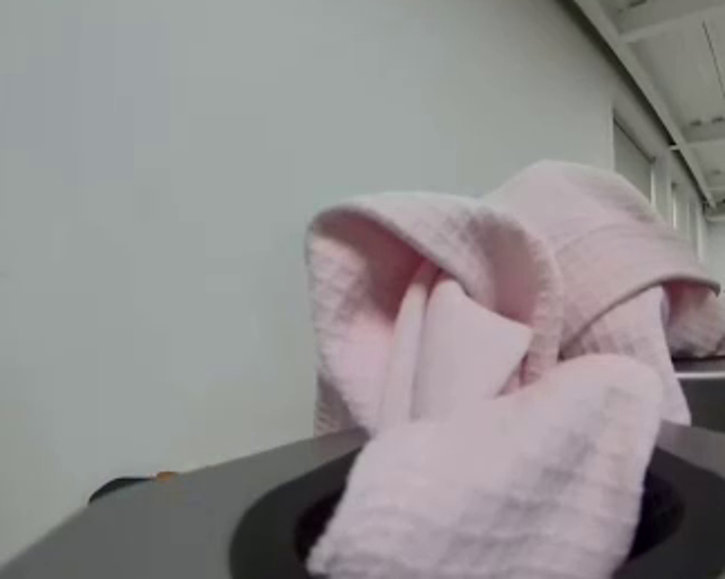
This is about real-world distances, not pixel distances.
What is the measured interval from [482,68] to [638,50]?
1906 mm

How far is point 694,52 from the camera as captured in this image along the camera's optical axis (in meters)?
1.347

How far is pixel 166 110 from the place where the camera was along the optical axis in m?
0.695

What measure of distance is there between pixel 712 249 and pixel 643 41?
11.110 ft

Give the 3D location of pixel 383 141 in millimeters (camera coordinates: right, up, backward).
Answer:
(48, 437, -955)

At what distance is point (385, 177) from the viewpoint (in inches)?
38.03

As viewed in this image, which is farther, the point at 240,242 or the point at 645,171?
the point at 645,171

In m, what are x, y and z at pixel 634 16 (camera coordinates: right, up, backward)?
(1.577, 1.735, -1.234)

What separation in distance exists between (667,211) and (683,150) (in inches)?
29.72

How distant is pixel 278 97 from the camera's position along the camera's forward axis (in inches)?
31.94

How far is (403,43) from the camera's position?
37.52 inches

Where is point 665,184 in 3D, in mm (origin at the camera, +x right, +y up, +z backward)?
(3217, 1121, -2557)

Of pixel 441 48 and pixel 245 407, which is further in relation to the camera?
pixel 441 48

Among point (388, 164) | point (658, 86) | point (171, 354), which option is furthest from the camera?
point (658, 86)

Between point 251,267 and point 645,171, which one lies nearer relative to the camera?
point 251,267

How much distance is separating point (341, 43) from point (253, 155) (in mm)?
436

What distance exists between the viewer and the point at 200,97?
72.5 centimetres

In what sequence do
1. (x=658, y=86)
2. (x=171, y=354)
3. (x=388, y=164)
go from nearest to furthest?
1. (x=171, y=354)
2. (x=388, y=164)
3. (x=658, y=86)

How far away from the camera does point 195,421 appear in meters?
0.765

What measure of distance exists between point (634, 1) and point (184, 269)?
8.920 ft

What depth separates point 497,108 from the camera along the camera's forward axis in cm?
117.6

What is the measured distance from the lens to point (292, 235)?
856 millimetres

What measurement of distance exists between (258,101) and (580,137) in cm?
170.5
